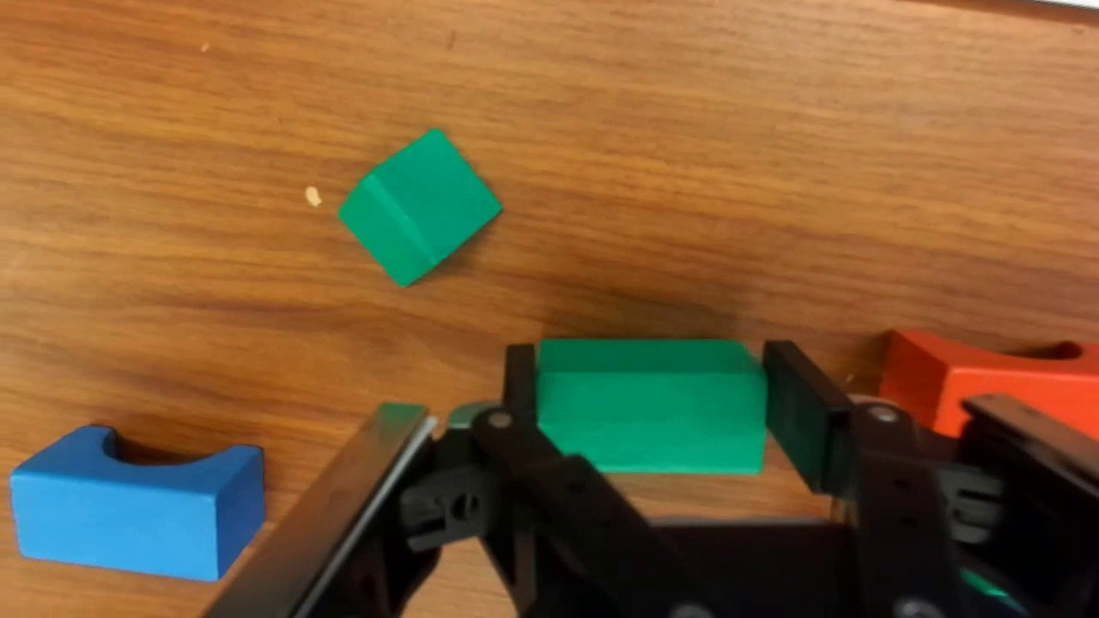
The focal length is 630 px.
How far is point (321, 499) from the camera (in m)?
0.097
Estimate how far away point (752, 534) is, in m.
0.094
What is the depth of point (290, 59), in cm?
17.4
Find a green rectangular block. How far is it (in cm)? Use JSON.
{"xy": [647, 420], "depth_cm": 16.0}
